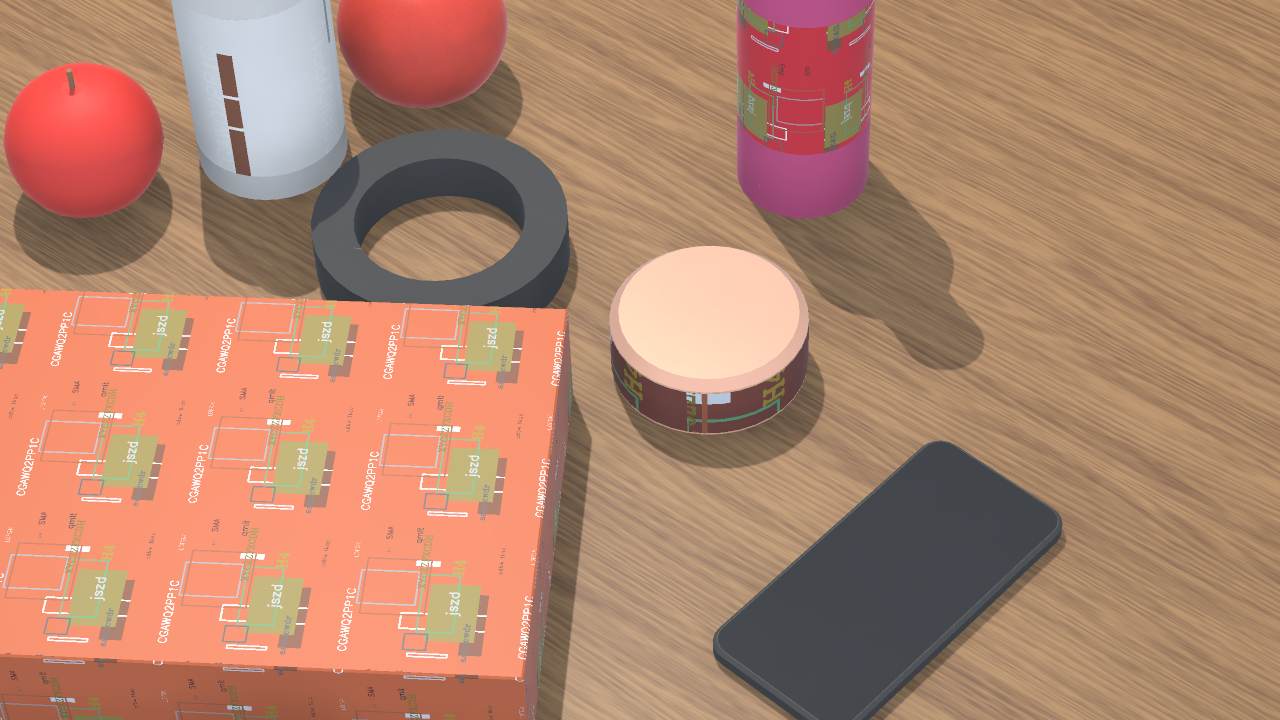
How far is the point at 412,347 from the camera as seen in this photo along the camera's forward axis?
4.282 ft

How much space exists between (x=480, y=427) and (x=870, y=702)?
0.192 meters

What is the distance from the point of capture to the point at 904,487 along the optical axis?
130.8 cm

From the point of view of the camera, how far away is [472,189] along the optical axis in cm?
143.4

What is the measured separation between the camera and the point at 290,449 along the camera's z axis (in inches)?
49.98

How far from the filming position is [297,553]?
123.4cm

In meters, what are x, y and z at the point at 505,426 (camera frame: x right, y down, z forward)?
(-0.054, 0.027, 1.275)

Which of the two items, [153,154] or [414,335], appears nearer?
[414,335]

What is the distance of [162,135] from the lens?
1.425 metres

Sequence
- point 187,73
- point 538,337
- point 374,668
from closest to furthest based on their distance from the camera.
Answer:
point 374,668 < point 538,337 < point 187,73

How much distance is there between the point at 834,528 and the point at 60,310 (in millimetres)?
336

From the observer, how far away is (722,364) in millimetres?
1320

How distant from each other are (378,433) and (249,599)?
0.095 m

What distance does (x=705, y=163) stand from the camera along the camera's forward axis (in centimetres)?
145.0

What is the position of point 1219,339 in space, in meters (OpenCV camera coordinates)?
(0.252, -0.009, 1.370)

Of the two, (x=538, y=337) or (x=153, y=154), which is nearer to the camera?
(x=538, y=337)

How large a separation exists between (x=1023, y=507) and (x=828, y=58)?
0.212 m
